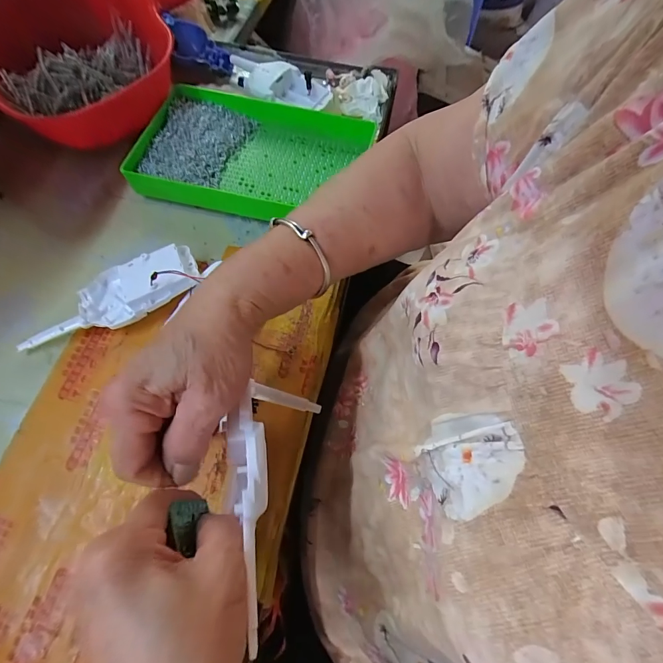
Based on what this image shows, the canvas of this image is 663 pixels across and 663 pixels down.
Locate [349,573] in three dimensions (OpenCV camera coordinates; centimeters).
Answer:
(1.3, 18.0, 27.6)

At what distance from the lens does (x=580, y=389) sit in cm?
15.6

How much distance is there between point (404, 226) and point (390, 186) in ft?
0.105

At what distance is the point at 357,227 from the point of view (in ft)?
0.892

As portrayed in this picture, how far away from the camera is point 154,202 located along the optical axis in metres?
0.402

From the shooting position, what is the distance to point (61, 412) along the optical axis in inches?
12.22

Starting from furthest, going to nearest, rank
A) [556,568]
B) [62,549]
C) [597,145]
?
[62,549]
[597,145]
[556,568]

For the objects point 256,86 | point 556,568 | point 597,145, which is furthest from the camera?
point 256,86

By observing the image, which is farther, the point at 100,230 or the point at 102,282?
the point at 100,230

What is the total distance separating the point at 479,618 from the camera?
6.18 inches

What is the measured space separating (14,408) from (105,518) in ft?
0.416

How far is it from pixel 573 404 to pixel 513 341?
0.036 meters

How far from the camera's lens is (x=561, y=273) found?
0.530 ft

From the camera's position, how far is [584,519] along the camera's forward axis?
137mm

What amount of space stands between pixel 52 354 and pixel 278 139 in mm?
328

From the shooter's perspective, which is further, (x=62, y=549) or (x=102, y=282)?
(x=102, y=282)

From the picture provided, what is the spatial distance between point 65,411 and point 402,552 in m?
0.287

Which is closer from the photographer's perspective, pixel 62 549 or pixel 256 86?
pixel 62 549

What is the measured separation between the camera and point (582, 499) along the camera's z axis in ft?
0.462

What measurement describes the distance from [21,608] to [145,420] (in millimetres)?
192

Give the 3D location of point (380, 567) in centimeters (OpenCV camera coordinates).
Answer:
(3.3, 16.1, 25.3)

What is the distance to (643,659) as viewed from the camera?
11.6cm

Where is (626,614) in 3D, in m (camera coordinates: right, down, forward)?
(0.096, 0.093, 0.122)
